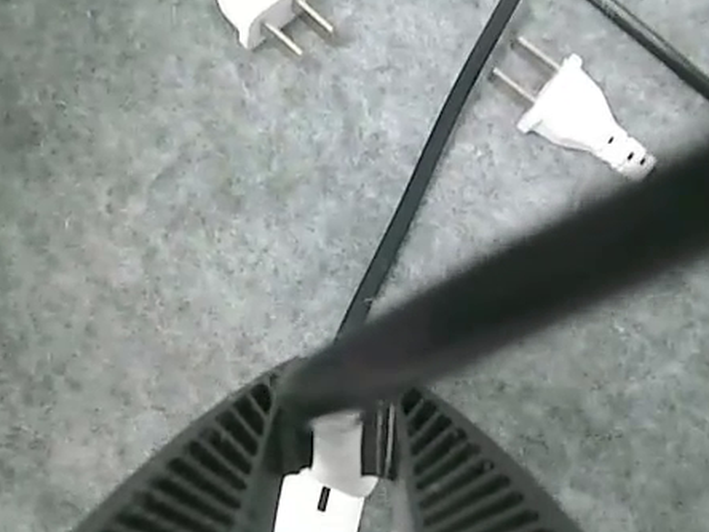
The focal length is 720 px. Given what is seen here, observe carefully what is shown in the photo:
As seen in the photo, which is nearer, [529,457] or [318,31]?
[529,457]

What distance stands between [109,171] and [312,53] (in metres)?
0.066

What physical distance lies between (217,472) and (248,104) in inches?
5.11

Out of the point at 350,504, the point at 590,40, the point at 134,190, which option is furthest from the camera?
the point at 590,40

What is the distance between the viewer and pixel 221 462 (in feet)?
0.328

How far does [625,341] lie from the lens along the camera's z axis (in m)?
0.191

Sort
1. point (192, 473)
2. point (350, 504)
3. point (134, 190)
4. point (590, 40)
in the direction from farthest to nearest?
point (590, 40)
point (134, 190)
point (350, 504)
point (192, 473)

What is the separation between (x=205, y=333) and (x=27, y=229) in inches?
2.12

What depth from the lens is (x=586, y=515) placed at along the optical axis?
0.177 metres

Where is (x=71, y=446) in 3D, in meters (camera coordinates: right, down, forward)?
(-0.068, 0.043, 0.177)

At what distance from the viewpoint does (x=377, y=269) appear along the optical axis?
0.633ft

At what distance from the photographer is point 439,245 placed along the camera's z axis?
19.6cm

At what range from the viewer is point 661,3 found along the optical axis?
224mm

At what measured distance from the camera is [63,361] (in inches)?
7.18

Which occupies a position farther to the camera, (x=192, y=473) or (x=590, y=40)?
(x=590, y=40)

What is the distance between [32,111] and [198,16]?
53 mm

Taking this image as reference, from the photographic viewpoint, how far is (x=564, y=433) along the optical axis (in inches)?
7.19

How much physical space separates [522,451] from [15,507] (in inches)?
4.83

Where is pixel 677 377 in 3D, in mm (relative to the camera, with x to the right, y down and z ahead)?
(86, 30, 189)

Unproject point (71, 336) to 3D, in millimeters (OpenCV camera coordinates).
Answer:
(-71, 18, 184)

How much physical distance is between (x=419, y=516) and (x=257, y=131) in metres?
0.136

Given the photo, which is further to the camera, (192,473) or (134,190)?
(134,190)

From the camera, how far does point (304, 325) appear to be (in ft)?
0.617
